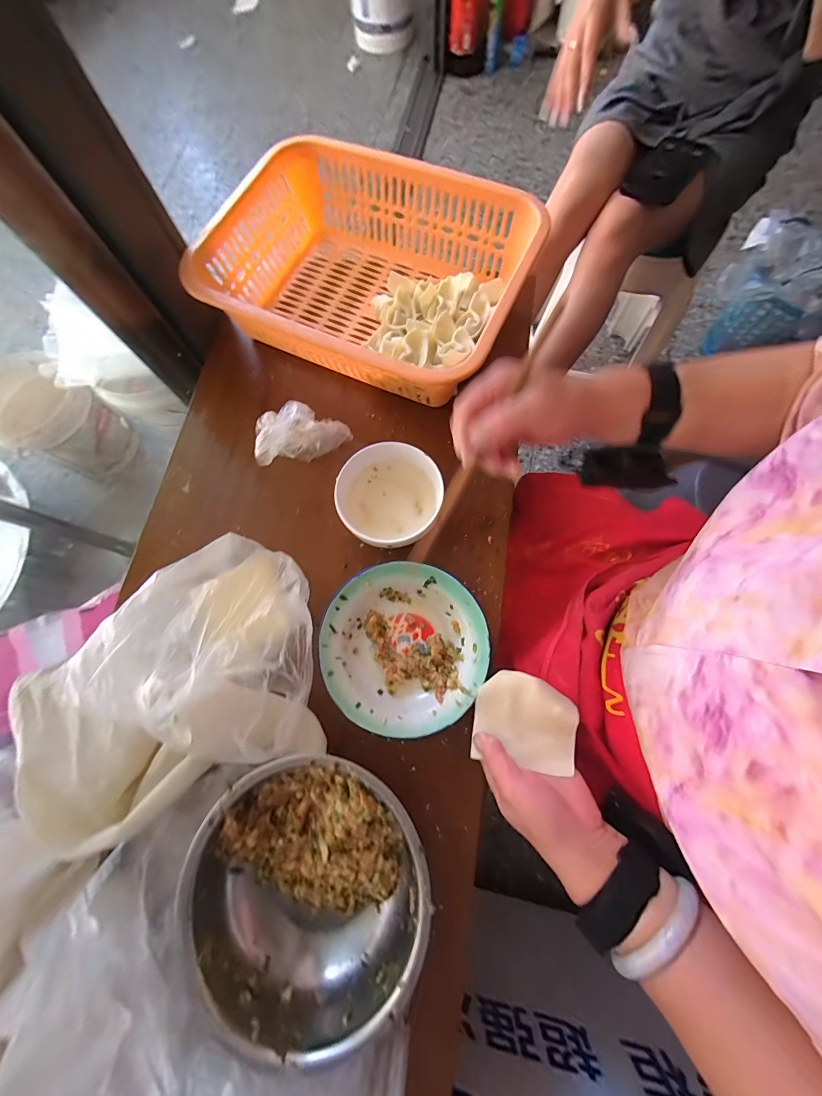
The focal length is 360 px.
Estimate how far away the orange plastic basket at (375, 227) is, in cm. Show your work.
Edge pixels: (222, 204), (509, 316)
True size ~ 39.7 cm
Apparent size = sqrt((509 - 222)**2 + (316 - 204)**2) = 308 px
Distance = focal length * true size / apparent size = 360 * 39.7 / 308 = 46.4 cm
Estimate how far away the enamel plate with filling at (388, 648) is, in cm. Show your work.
Edge pixels: (403, 561), (403, 740)
True size ~ 19.1 cm
Apparent size = 740 - 561 = 179 px
Distance = focal length * true size / apparent size = 360 * 19.1 / 179 = 38.4 cm
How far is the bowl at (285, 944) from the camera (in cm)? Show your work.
Edge pixels: (303, 755), (303, 1069)
True size ~ 27.0 cm
Apparent size = 1069 - 755 = 314 px
Distance = focal length * true size / apparent size = 360 * 27.0 / 314 = 31.0 cm
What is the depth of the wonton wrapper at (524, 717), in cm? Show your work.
Edge pixels: (473, 722), (579, 722)
True size ~ 9.8 cm
Apparent size = 579 - 473 = 106 px
Distance = focal length * true size / apparent size = 360 * 9.8 / 106 = 33.3 cm
